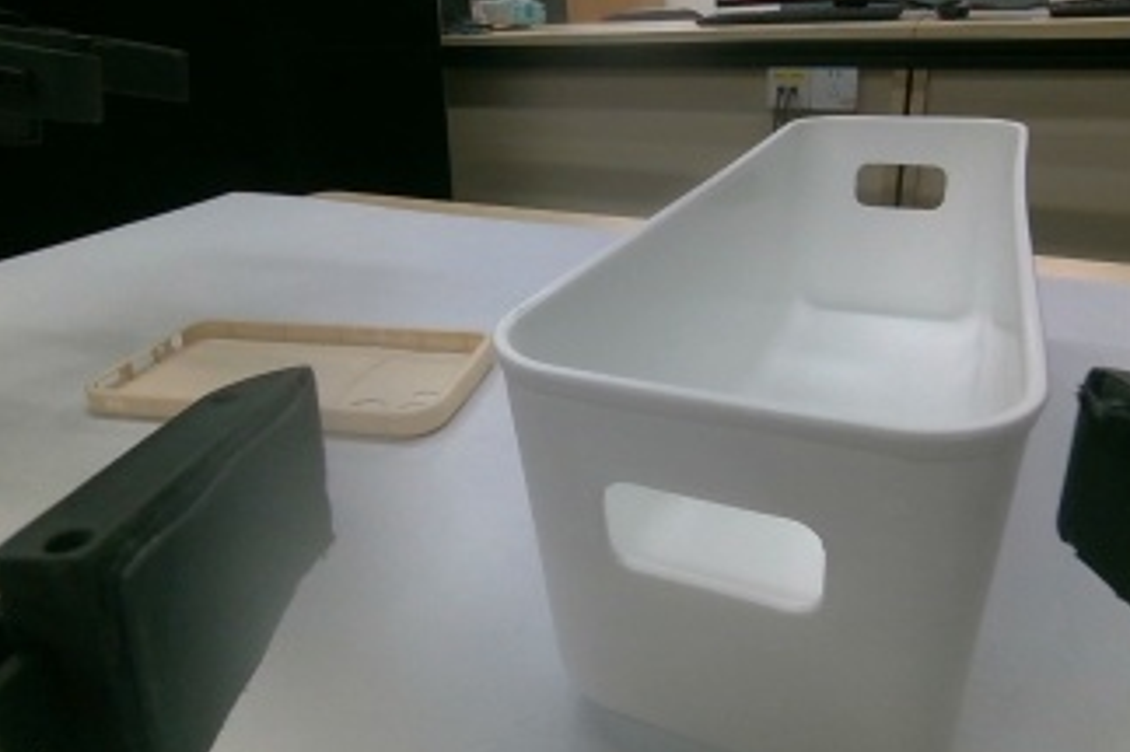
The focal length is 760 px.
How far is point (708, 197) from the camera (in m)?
0.25
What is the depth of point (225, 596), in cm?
7.1
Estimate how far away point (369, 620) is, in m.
0.21
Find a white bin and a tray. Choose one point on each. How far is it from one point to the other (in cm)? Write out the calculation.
White bin: at (774, 376), depth: about 32.2 cm
Tray: at (397, 376), depth: about 34.5 cm
Offset in the image plane: about 16.7 cm
Depth offset = 34.5 - 32.2 = 2.3 cm
Distance = sqrt(offset in the image plane^2 + depth offset^2) = sqrt(16.7^2 + 2.3^2) = 16.9 cm
